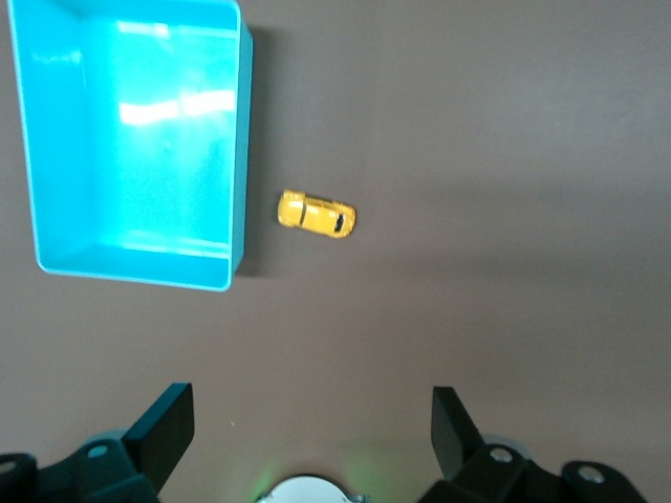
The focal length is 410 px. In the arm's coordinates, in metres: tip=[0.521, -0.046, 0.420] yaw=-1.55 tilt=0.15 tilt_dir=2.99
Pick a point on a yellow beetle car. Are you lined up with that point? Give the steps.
Yellow beetle car: at (331, 219)
Spot straight below the gripper: (338, 232)
Offset right in the picture ≈ -0.009 m
Offset up in the picture ≈ 0.018 m
Picture right, in the arm's axes = (cos(yaw), sin(yaw)) = (cos(-1.55), sin(-1.55)) = (0.021, -1.000)
Picture up, in the arm's axes = (-sin(yaw), cos(yaw)) = (1.000, 0.021)
Move = offset right · picture right + offset up · picture up = -0.009 · (0.021, -1.000) + 0.018 · (1.000, 0.021) = (0.018, 0.009) m
Goal = tip + move = (0.521, -0.046) + (0.018, 0.009) = (0.539, -0.037) m
Distance to move = √(0.018² + 0.009²) = 0.02012 m
Lined up (within 0.02 m)? 0.02012 ≥ 0.02, so no
